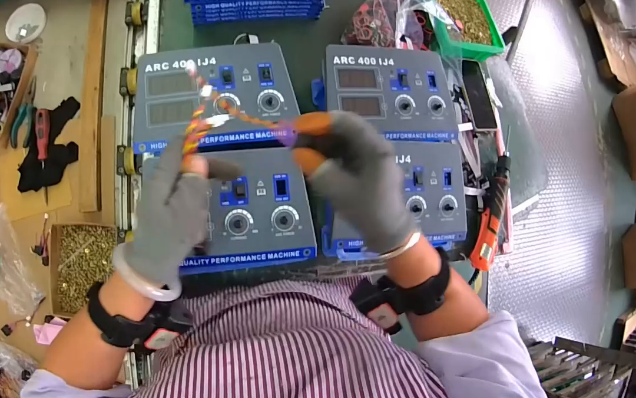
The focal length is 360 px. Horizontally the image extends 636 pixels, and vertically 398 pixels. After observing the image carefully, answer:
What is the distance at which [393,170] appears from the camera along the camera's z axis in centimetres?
28.9

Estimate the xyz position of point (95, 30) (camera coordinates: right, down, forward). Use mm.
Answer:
(-424, -343, 564)

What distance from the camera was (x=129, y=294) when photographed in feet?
0.876

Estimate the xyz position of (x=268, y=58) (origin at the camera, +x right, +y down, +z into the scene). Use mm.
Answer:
(-64, -198, 485)

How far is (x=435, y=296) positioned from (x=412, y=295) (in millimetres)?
23

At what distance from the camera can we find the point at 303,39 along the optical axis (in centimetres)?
62.0

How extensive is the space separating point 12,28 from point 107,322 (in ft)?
2.427

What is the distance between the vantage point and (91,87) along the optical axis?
1.806ft

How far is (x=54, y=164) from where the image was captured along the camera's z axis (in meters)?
0.529

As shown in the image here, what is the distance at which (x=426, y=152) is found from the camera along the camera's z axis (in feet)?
1.743

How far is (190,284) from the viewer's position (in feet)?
1.699

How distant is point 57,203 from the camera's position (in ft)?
1.749

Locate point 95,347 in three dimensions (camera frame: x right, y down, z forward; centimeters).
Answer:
(-19.1, 13.8, 25.9)

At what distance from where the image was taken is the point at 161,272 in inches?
10.99

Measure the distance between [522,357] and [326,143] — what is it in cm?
27.1
